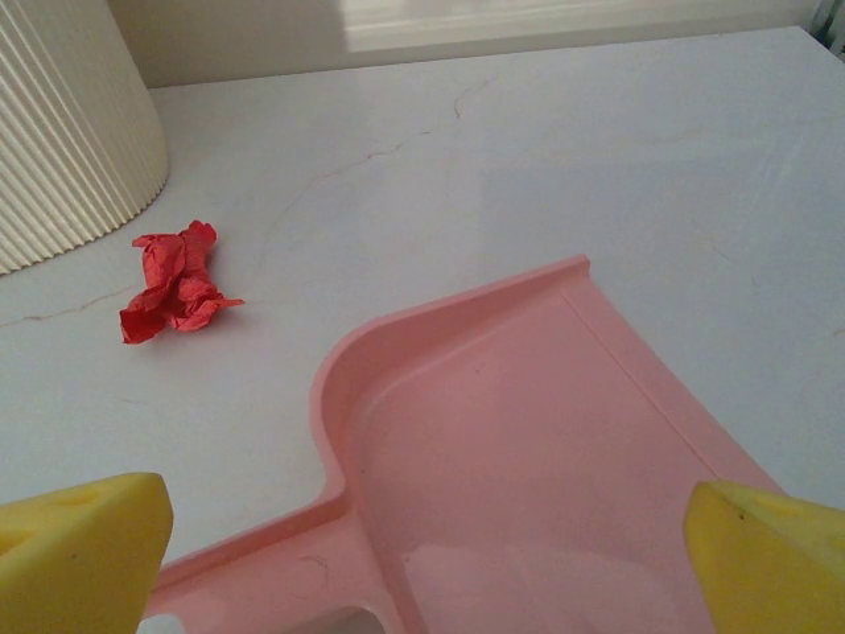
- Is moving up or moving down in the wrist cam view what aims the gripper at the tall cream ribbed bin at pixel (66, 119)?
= up
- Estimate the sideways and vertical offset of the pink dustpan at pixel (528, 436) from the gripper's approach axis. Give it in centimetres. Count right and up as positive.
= (+3.5, -4.5)
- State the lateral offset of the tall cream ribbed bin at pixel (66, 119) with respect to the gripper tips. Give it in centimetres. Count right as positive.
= -16.2
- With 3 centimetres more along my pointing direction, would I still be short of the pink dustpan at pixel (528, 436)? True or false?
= True
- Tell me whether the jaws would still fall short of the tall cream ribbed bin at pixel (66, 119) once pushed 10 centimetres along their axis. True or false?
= True
